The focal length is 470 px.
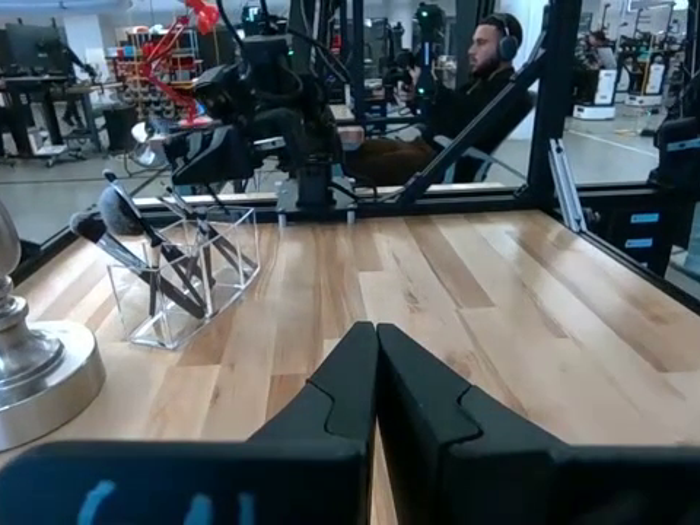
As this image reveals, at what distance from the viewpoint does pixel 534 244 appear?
0.63 meters

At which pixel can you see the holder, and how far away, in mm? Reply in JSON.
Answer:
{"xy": [183, 270], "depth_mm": 455}

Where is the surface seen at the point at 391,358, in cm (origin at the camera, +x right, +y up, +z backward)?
(0.8, -1.8, -8.7)

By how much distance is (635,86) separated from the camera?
3798mm

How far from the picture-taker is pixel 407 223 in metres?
0.71

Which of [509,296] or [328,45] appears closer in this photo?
[509,296]

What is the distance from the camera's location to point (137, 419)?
33.7cm

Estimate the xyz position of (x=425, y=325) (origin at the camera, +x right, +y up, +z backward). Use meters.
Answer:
(0.070, -0.060, -0.447)

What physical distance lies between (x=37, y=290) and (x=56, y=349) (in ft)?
0.78

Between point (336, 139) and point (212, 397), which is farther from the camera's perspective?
point (336, 139)

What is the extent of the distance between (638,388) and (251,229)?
1.734 ft

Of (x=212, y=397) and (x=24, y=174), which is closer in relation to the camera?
(x=212, y=397)

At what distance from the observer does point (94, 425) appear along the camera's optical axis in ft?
1.09

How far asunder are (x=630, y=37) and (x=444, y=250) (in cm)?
406.3

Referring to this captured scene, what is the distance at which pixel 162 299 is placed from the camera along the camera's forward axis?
442 mm

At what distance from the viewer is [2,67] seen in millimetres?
4124

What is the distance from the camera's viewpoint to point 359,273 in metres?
0.56

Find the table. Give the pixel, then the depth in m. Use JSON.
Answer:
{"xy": [452, 321], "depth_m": 0.454}

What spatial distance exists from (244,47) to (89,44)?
4878 mm
